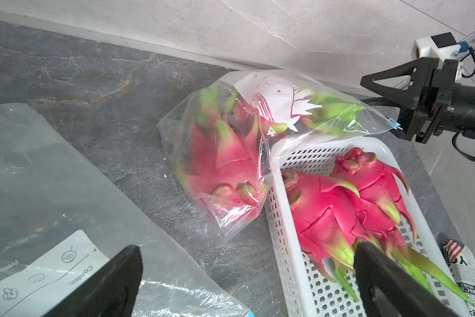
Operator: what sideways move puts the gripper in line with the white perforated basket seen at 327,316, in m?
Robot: Close to 0.116 m to the right.
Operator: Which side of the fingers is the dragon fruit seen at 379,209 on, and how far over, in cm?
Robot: About 18.5 cm to the right.
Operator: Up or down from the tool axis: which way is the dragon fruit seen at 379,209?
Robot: Shift down.
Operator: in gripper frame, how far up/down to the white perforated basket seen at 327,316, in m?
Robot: The gripper should go 0.284 m down.
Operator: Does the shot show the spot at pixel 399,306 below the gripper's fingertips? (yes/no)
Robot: Yes.
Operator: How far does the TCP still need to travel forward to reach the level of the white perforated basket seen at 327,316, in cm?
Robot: Still 11.5 cm.
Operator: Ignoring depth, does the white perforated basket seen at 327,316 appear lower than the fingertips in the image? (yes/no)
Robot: Yes.
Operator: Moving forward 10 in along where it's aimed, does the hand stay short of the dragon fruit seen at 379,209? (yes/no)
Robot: no
